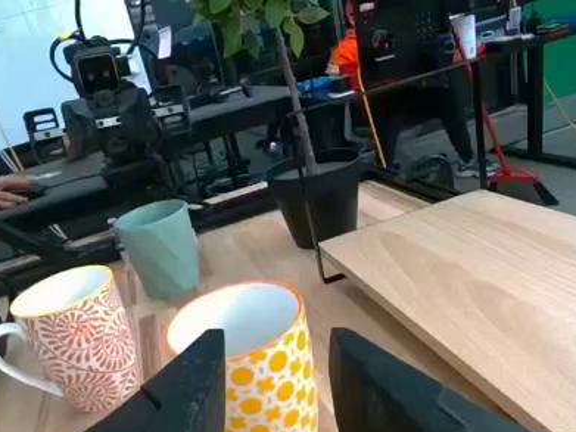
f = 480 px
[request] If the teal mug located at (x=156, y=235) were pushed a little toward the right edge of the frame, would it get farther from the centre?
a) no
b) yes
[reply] a
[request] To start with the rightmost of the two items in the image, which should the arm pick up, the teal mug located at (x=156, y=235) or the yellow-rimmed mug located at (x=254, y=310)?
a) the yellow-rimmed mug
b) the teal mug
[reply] a
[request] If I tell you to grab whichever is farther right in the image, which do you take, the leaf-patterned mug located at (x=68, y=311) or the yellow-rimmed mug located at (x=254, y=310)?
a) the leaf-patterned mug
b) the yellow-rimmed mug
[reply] b
